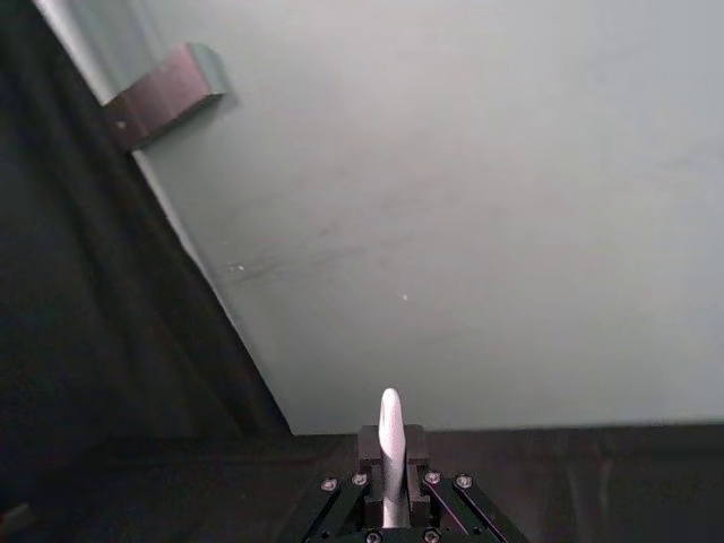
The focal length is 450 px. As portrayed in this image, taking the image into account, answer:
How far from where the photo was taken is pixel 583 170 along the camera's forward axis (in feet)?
1.933

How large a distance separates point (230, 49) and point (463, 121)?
1.297 ft

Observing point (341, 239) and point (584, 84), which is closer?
point (584, 84)

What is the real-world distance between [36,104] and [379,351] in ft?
2.502

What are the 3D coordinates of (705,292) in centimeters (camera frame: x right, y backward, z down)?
(46.1, -59.1, 2.7)

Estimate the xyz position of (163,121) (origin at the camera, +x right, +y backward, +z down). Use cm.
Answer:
(-34.8, -78.0, -26.6)

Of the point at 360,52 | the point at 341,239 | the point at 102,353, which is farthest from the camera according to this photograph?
the point at 102,353

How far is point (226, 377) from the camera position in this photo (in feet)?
3.123

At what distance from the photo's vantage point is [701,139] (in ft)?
1.728

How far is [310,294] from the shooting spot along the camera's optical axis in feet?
2.829

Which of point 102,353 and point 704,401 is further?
point 102,353

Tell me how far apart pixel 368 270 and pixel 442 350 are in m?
0.194

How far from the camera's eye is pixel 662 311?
0.622 meters

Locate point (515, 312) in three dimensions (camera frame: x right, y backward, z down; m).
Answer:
(0.246, -0.710, 0.065)

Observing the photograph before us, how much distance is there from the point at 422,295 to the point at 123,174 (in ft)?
2.018

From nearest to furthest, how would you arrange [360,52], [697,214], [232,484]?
1. [232,484]
2. [697,214]
3. [360,52]

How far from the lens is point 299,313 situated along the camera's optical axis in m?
0.894

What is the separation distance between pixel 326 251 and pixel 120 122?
1.488 ft

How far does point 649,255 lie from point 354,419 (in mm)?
639

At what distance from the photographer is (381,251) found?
761 millimetres

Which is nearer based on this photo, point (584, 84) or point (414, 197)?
point (584, 84)

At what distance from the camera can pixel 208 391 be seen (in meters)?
0.954

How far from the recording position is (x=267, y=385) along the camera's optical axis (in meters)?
1.017
